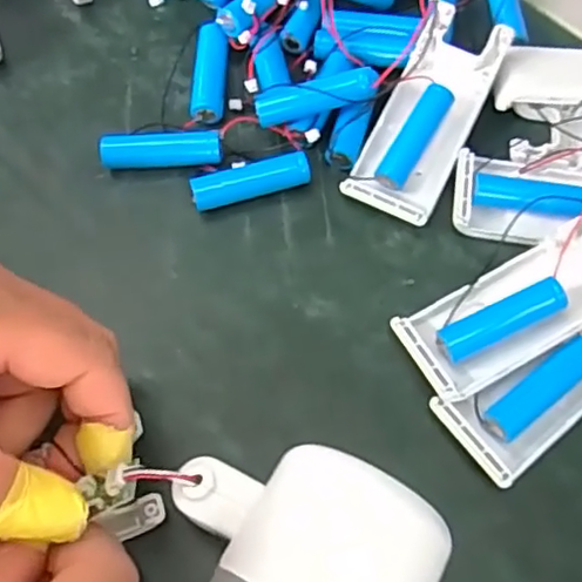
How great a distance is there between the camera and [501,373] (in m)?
0.262

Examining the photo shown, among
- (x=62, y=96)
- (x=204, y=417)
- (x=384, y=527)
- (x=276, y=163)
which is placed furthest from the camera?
(x=62, y=96)

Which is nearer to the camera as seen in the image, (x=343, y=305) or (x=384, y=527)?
(x=384, y=527)

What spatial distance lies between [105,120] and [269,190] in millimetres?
85

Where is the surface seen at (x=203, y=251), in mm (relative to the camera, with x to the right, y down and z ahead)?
(-36, -17, 302)

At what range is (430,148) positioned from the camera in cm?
30.9

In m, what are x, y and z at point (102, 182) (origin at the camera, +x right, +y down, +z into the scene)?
(-0.081, -0.047, 0.312)

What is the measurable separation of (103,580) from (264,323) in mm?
112

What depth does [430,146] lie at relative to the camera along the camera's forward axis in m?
0.309

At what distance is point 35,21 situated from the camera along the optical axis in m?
0.356

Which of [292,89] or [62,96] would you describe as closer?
[292,89]

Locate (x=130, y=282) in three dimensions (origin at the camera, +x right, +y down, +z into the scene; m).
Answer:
(-0.065, -0.004, 0.296)

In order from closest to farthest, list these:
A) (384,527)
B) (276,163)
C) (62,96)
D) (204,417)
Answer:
(384,527)
(204,417)
(276,163)
(62,96)

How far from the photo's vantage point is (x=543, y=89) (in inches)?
12.10

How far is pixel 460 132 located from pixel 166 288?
5.77 inches

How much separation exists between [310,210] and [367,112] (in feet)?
0.166

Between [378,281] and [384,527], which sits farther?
[378,281]

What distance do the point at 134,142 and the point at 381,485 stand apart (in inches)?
7.08

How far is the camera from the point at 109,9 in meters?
0.357

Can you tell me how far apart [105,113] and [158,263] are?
0.267 feet

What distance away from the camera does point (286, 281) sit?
0.965 ft

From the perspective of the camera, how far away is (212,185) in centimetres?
30.1

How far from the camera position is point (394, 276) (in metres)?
0.293
